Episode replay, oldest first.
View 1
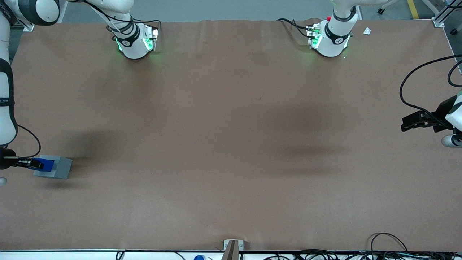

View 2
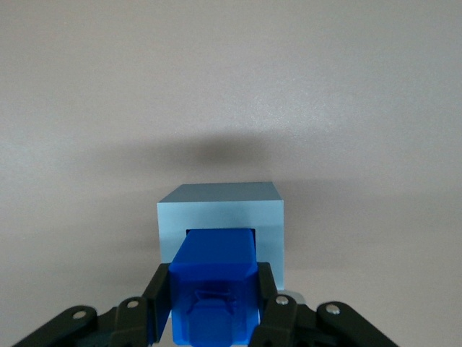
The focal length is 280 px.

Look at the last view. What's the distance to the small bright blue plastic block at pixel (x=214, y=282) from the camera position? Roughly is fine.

Somewhere near 14 cm.

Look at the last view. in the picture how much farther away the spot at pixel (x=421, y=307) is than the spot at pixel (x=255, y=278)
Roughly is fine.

Looks like 14 cm.

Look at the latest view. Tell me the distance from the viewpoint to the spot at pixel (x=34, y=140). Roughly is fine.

About 28 cm.

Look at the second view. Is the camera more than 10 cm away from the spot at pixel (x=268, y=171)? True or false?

true

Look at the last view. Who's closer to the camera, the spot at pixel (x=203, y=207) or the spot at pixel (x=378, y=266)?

That would be the spot at pixel (x=203, y=207).

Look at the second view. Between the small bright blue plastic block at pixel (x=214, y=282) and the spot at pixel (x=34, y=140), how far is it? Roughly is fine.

I'd say 25 cm.

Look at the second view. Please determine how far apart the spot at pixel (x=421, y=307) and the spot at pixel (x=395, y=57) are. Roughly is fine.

Somewhere around 25 cm.

